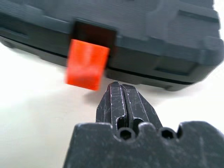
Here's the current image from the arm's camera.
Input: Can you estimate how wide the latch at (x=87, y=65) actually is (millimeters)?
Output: Roughly 26 millimeters
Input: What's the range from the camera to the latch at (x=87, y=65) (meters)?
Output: Roughly 0.096 meters
